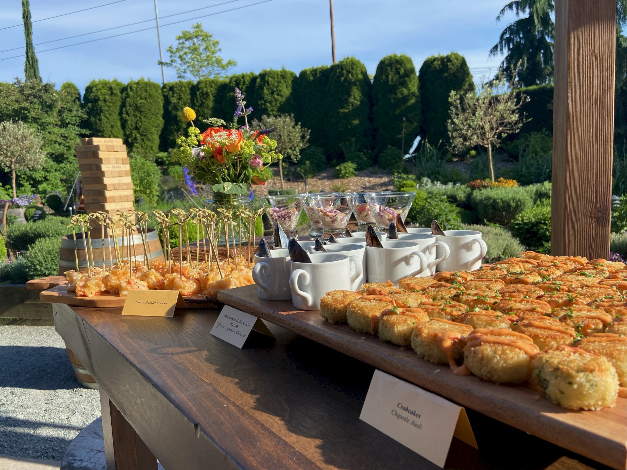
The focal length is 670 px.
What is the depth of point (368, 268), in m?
3.317
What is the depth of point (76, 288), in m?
3.537
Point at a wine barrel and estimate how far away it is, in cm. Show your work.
Position in the image: (97, 250)
Opposite edges: (60, 255), (160, 245)
Size in pixels = sqrt((160 - 60)^2 + (255 - 245)^2) = 100 px
Physical size ≈ 63.4 cm
Distance from the camera = focal length * physical size / size in pixels = 670 * 63.4 / 100 = 424.8 cm
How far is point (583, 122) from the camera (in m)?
3.728
